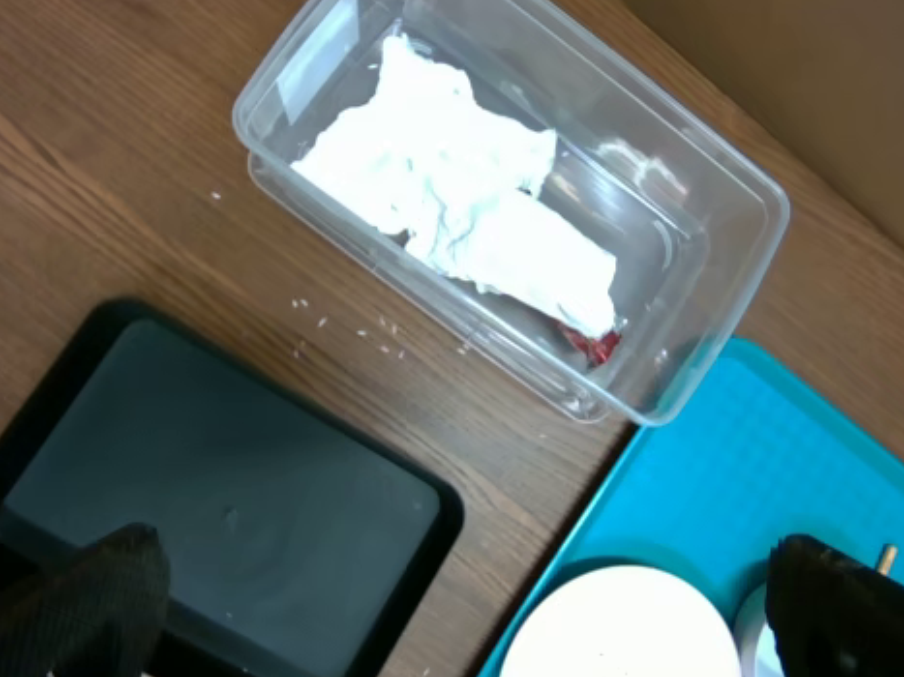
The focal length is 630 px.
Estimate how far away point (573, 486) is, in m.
0.474
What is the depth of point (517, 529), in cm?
46.2
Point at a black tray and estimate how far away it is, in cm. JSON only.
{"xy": [155, 438], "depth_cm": 41.5}
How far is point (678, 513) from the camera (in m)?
0.486
